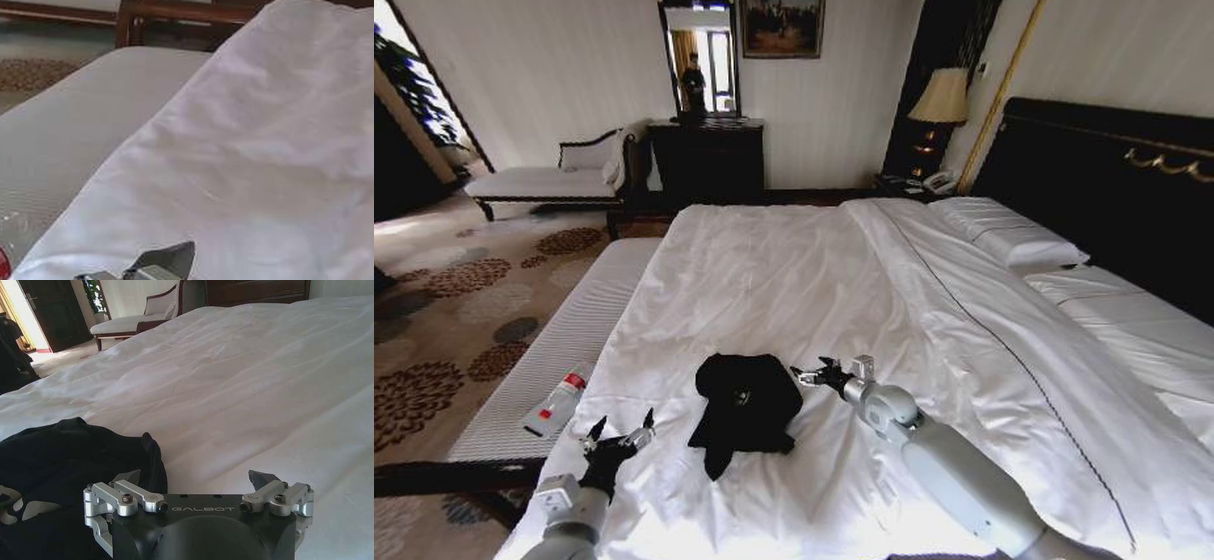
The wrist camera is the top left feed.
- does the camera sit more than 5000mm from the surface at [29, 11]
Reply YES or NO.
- NO
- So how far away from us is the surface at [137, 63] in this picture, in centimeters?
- It's about 158.1cm away.
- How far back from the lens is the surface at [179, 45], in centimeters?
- The surface at [179, 45] sits about 361.2cm away.
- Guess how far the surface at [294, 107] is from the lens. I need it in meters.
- Its depth is about 0.731m.
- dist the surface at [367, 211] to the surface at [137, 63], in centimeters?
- My estimate is 117.2cm.
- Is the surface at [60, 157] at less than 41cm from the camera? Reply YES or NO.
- NO
